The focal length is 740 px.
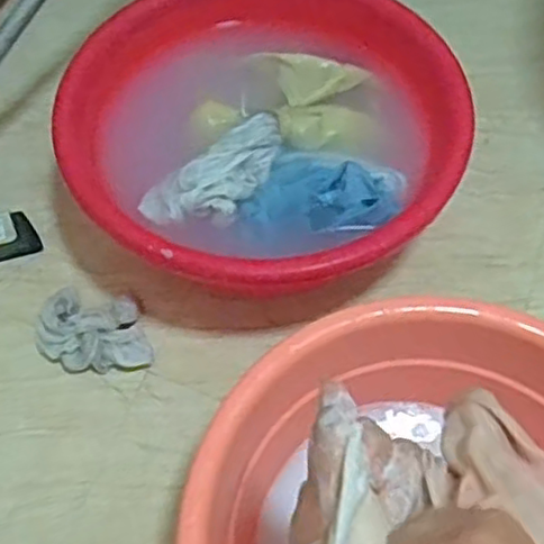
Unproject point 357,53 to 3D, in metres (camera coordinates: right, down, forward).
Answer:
(0.086, -0.217, 0.729)

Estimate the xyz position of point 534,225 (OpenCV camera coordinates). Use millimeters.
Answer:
(258, -47, 742)

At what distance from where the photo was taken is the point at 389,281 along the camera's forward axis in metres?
0.705

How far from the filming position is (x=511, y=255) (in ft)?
2.388

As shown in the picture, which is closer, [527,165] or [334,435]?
[334,435]

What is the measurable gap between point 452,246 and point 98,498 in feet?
1.309

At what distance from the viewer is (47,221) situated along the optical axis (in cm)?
73.3

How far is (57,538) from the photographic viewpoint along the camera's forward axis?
1.930 feet

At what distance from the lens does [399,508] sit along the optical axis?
1.082ft

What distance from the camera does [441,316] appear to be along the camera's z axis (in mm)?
556

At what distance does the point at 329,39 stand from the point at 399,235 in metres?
0.246

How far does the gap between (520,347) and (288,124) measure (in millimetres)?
293

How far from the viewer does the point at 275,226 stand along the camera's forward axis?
0.650 metres

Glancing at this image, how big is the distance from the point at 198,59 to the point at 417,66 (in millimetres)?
214

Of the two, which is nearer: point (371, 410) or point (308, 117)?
point (371, 410)

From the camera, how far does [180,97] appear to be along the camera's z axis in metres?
0.722

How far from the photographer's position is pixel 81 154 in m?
0.640

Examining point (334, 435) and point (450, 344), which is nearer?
point (334, 435)

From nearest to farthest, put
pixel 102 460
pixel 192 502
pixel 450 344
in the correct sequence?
pixel 192 502 → pixel 450 344 → pixel 102 460

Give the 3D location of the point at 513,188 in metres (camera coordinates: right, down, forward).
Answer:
(0.246, -0.086, 0.764)

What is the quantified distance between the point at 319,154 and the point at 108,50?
221 mm

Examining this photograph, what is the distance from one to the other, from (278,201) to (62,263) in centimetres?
22.4

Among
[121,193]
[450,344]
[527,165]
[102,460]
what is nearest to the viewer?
[450,344]
